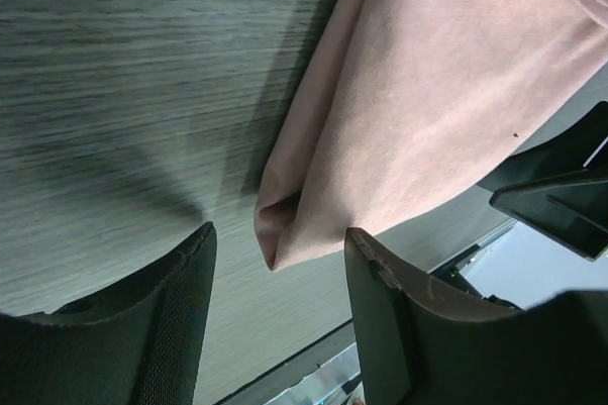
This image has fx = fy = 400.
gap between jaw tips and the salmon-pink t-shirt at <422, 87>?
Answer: 7.0cm
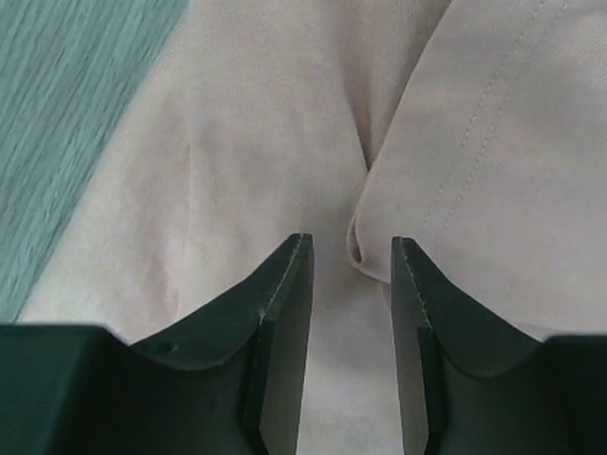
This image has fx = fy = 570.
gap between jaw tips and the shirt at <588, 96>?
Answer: 7.9cm
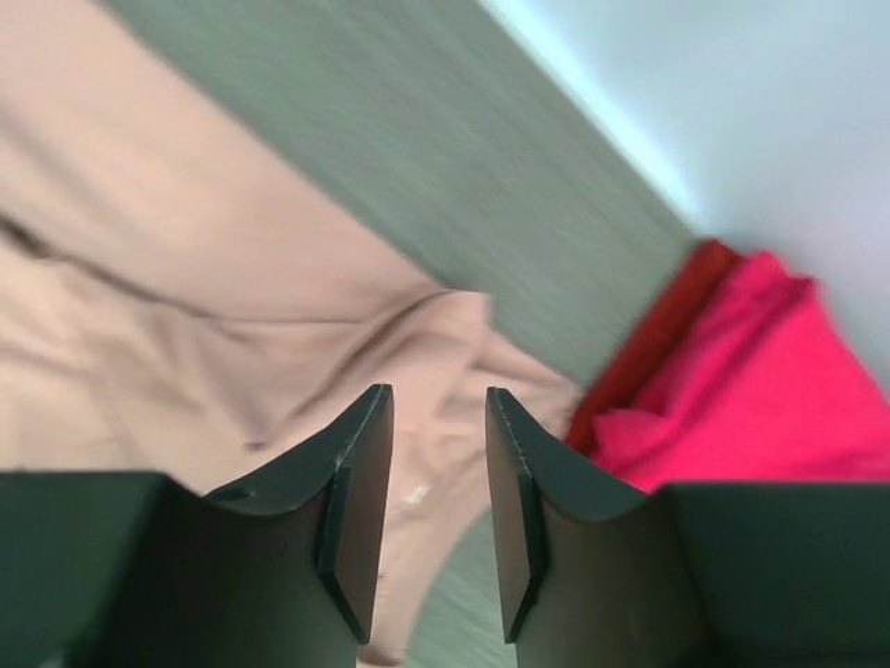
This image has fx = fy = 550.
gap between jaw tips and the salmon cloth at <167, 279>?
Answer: 19.3cm
